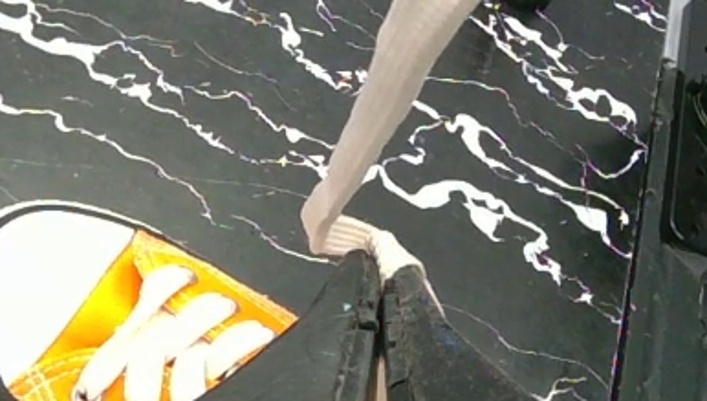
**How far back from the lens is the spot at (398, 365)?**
~10.0 cm

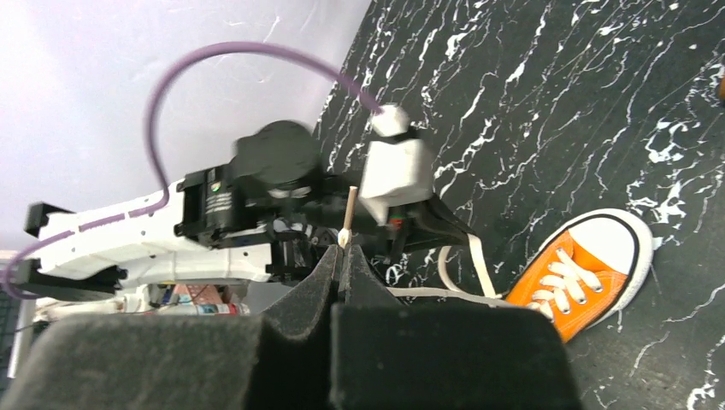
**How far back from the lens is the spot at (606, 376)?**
~35.1 cm

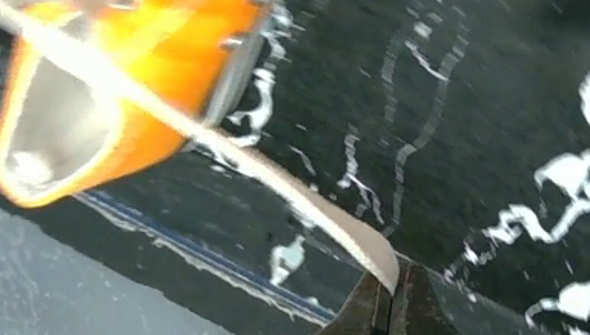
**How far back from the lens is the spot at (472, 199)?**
~24.4 cm

